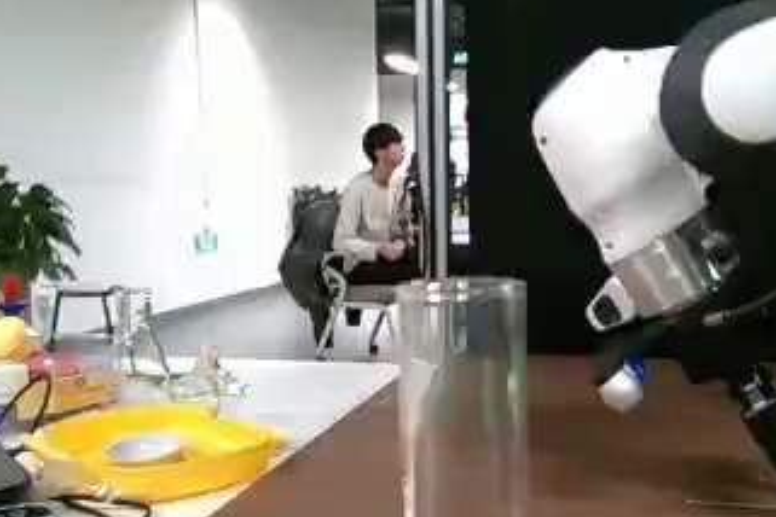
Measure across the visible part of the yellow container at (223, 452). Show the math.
Physical size ~ 19.1 cm
Opposite edges: (35, 454), (276, 454)
Apparent size = 276 - 35 = 241 px
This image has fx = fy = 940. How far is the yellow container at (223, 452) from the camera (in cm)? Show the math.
Distance = focal length * physical size / apparent size = 940 * 19.1 / 241 = 74.5 cm
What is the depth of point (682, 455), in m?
0.871
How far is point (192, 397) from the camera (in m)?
0.957
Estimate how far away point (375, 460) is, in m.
0.850
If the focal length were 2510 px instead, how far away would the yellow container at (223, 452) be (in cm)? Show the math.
Distance = focal length * physical size / apparent size = 2510 * 19.1 / 241 = 198.9 cm
